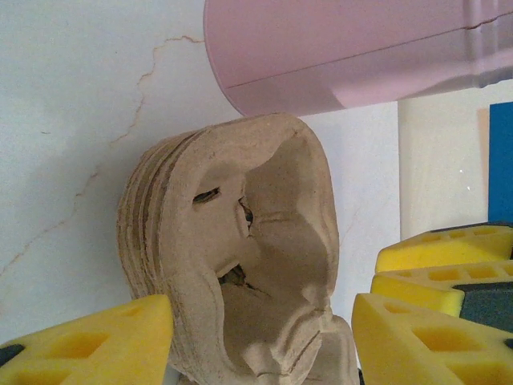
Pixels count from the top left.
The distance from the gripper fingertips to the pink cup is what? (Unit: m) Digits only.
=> 0.132
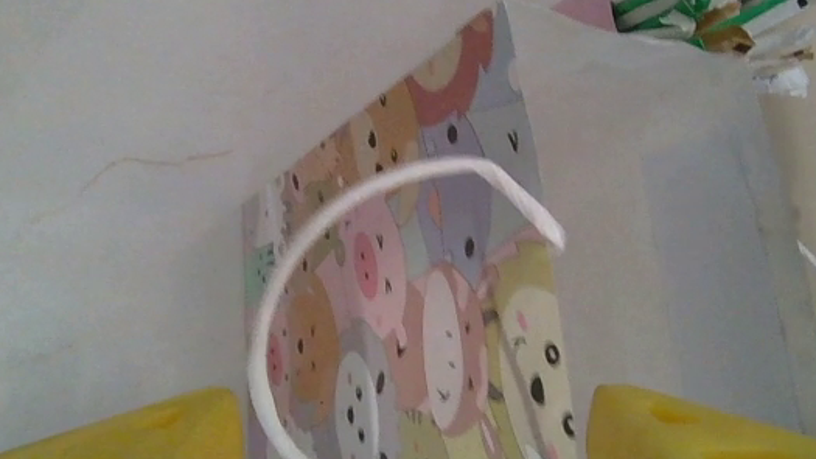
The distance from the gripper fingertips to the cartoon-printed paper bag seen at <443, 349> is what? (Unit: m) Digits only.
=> 0.102
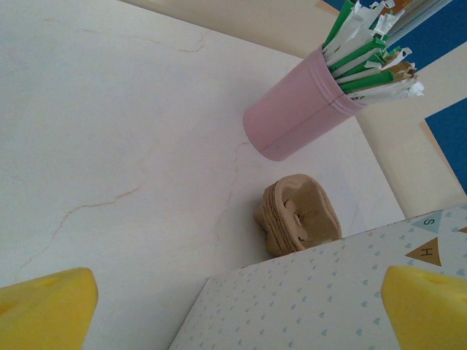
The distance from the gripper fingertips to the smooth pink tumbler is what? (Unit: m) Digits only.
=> 0.318
